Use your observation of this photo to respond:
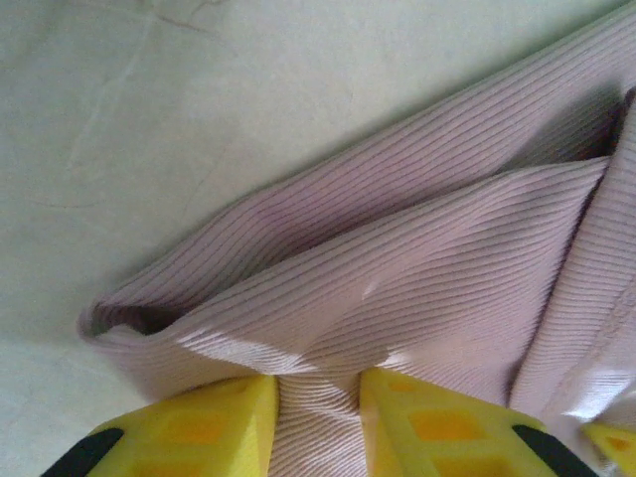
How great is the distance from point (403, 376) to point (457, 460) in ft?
0.083

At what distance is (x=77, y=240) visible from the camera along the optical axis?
63 millimetres

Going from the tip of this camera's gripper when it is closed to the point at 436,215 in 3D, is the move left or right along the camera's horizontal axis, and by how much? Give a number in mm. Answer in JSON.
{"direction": "right", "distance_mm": 24}

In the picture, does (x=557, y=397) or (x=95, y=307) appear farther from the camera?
(x=557, y=397)

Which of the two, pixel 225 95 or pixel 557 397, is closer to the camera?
pixel 225 95

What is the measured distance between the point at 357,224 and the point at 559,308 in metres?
0.063

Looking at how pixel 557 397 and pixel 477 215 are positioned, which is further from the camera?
pixel 557 397

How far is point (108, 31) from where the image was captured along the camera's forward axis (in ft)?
0.168

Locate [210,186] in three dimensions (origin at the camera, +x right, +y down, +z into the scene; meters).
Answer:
(-0.017, -0.009, 0.067)

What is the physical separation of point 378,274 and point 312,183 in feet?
0.070

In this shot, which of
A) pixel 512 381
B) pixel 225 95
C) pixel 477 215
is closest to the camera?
pixel 225 95

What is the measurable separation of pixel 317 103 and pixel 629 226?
0.080 m

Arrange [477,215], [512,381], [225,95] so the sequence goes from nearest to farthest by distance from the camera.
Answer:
[225,95]
[477,215]
[512,381]

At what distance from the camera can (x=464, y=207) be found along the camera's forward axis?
0.258 feet

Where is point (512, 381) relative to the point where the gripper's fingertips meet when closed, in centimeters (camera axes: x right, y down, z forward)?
(6.0, 0.8, 2.5)

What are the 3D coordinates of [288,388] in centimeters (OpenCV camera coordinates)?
(-0.5, 3.2, 8.4)

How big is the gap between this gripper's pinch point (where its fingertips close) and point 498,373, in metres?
0.057

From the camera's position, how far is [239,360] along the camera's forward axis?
73 mm

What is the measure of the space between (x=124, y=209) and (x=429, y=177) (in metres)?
0.058

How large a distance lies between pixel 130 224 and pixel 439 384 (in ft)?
0.279

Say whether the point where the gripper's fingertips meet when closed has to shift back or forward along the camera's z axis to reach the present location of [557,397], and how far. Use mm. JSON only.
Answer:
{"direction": "forward", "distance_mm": 40}

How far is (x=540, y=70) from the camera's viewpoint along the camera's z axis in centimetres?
7.8

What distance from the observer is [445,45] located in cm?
7.1

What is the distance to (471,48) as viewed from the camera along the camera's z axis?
0.239ft

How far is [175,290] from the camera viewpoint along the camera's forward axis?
7.2 cm

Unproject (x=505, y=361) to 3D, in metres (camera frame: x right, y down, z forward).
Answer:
(0.054, 0.034, 0.109)

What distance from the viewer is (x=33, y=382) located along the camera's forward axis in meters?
0.072
